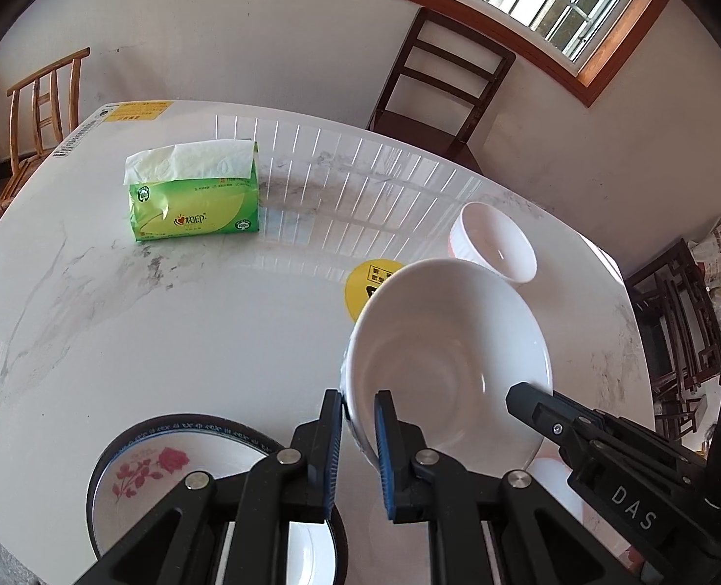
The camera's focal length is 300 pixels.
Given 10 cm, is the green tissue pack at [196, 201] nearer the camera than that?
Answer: no
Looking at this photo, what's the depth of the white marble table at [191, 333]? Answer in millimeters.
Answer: approx. 225 mm
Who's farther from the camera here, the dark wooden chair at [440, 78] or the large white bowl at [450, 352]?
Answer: the dark wooden chair
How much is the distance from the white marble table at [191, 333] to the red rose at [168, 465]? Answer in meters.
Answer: approx. 0.113 m
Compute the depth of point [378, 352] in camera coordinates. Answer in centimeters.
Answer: approx. 15.1 cm
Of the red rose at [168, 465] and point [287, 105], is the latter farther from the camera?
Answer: yes
